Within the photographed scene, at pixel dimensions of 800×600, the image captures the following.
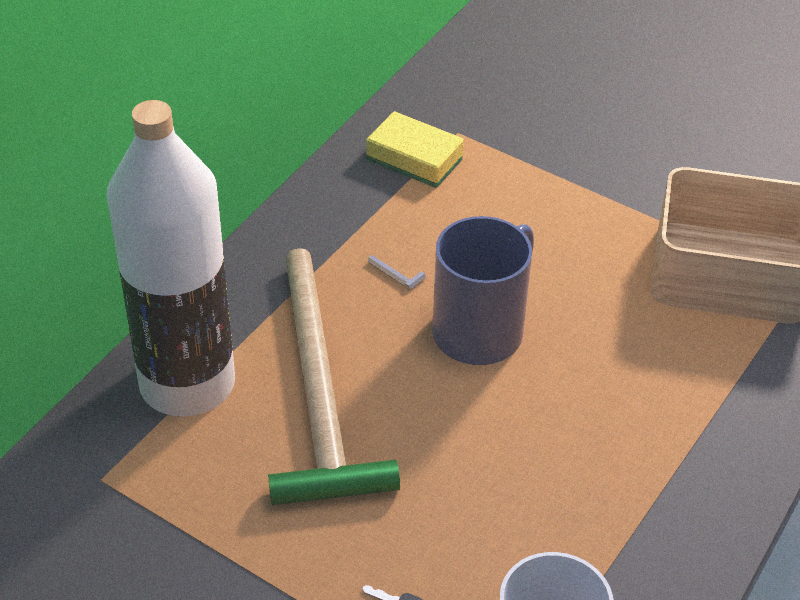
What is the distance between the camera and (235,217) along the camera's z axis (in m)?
1.899

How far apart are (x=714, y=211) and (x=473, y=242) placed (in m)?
0.276

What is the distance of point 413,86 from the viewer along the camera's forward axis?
1.665 meters

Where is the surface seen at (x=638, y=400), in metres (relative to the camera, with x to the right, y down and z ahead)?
(0.218, 0.092, 1.344)

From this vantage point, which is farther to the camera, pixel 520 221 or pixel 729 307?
pixel 520 221

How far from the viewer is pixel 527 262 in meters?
1.311

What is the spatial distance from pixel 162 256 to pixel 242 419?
0.677 feet

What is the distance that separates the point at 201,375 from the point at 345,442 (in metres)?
0.140

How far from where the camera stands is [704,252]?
1373 mm

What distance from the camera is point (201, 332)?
1.254 meters

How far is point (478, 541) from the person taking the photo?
4.044ft

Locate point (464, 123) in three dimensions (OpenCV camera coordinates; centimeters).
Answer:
(7.1, -19.4, 162.1)

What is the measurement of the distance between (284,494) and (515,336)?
0.895 ft

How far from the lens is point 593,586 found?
1.106 meters

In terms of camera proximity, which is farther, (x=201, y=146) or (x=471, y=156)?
(x=201, y=146)

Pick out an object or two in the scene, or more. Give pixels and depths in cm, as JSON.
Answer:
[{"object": "sponge", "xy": [415, 149], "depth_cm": 154.0}, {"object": "hex key", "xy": [396, 274], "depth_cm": 144.1}]

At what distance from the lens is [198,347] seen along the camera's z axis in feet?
4.147
